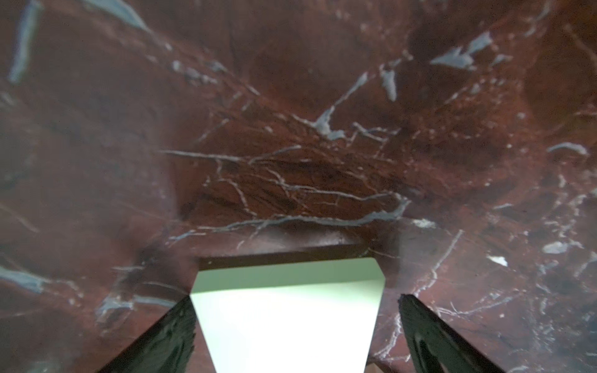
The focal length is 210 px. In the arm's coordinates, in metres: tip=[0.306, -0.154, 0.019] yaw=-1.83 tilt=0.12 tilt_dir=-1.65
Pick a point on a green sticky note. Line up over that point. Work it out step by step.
Green sticky note: pixel (287, 317)
Going straight down, the gripper lands at: (297, 304)
Gap right in the image ~ -0.005 m
Gap up in the image ~ 0.001 m
Image right, in the arm's axes = (cos(yaw), sin(yaw)) = (cos(-1.83), sin(-1.83)) = (-0.256, -0.967)
Image up, in the arm's axes = (-sin(yaw), cos(yaw)) = (0.967, -0.256)
Move = gap right * image right + gap up * image up = -0.005 * (-0.256, -0.967) + 0.001 * (0.967, -0.256) = (0.002, 0.005) m
Goal = tip + move = (0.306, -0.154) + (0.002, 0.005) = (0.308, -0.149) m
Distance to move = sqrt(0.002**2 + 0.005**2) = 0.005 m
Lined up to begin with (within 0.02 m)? 0.005 < 0.02, so yes
